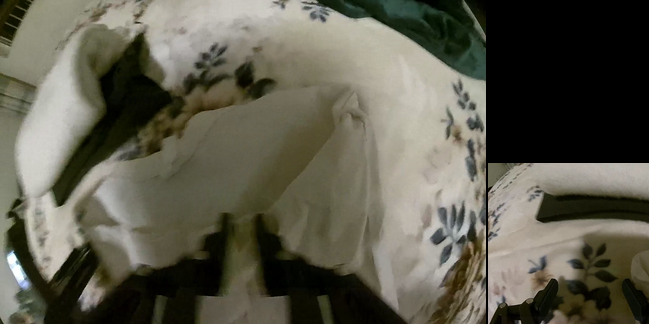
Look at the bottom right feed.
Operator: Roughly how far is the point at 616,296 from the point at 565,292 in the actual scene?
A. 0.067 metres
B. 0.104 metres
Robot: A
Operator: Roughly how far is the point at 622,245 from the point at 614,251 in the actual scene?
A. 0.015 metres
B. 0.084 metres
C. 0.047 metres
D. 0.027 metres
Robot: A
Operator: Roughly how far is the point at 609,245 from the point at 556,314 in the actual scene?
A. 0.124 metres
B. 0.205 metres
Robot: A
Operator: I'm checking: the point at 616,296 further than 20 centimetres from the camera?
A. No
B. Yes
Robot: A
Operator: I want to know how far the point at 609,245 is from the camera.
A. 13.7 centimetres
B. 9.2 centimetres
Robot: A
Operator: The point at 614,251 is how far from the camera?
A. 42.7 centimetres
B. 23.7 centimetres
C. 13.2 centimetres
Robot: C
